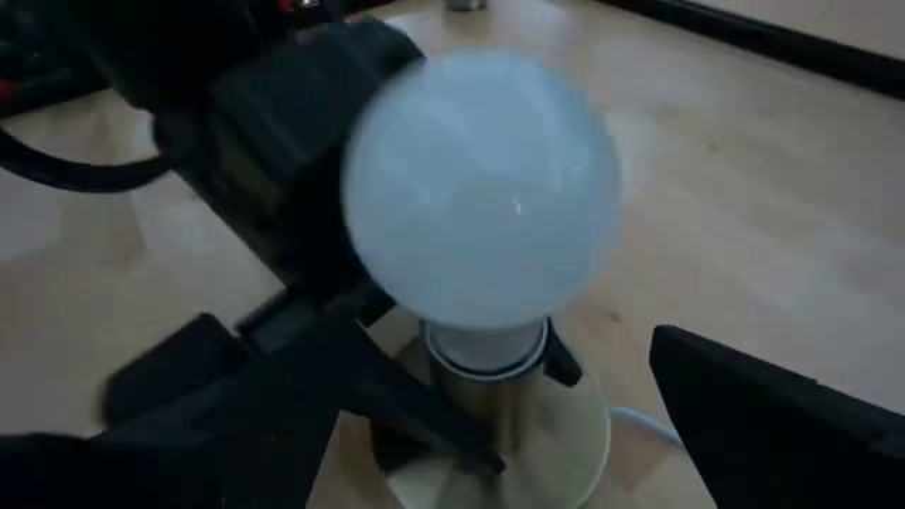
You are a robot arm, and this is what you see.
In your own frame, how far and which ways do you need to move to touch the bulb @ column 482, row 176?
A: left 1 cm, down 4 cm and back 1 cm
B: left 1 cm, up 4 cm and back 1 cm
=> B
